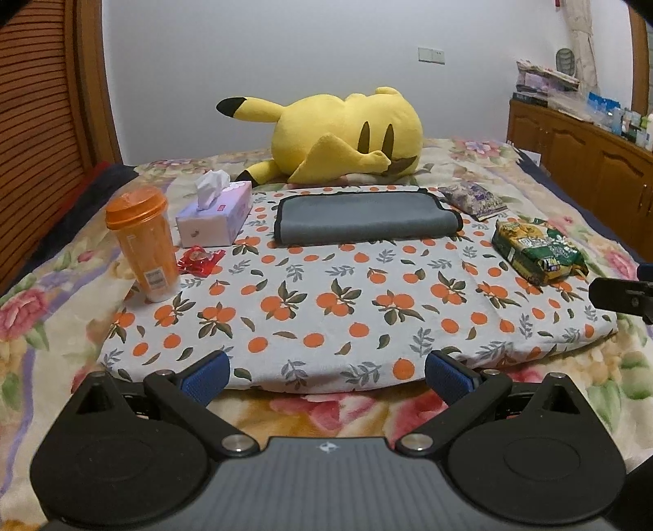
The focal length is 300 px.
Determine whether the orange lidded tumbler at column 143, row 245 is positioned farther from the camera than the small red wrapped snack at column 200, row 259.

No

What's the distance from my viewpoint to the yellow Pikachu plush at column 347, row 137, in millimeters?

About 664 millimeters

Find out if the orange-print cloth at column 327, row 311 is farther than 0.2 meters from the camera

Yes

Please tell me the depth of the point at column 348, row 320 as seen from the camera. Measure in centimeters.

About 32.5 centimeters

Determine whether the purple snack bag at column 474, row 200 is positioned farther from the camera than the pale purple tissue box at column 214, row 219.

Yes

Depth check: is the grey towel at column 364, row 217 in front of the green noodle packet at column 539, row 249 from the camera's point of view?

No

